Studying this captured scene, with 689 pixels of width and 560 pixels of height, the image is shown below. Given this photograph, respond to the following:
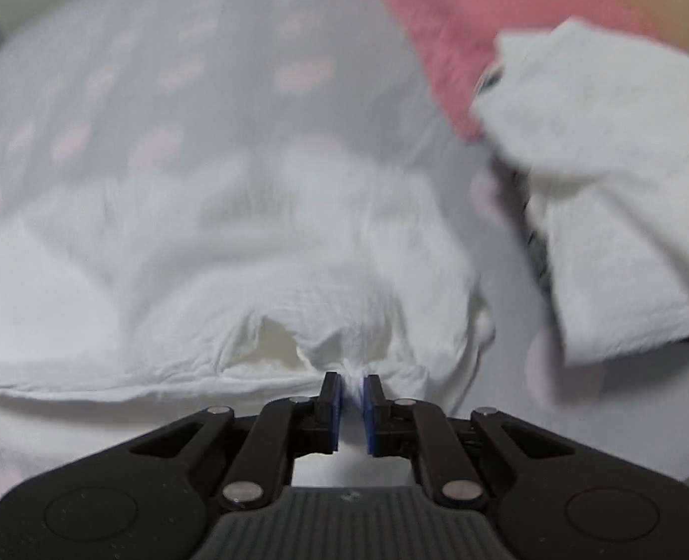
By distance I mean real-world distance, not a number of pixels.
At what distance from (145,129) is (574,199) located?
342mm

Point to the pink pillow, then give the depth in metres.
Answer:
(465,19), 0.280 metres

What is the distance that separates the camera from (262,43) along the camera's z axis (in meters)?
0.345

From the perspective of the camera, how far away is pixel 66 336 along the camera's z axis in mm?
208

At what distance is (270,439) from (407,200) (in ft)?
0.628

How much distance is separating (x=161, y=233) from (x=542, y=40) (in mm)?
285

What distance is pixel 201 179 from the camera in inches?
10.06

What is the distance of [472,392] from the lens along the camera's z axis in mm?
182

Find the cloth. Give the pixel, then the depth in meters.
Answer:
[241,238], 0.234 meters

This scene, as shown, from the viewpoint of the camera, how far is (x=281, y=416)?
84mm

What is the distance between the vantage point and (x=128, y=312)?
0.214 metres

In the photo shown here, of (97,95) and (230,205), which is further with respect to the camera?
(97,95)

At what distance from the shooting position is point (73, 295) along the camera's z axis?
0.221 m

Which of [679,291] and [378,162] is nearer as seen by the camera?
[679,291]

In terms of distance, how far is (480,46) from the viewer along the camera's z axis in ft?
0.888

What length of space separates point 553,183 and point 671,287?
0.077 metres

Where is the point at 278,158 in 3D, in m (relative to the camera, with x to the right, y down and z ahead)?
(-0.048, -0.088, 0.260)

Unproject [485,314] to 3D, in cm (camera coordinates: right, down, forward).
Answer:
(7.9, 1.9, 20.0)

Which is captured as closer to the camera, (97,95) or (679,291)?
(679,291)
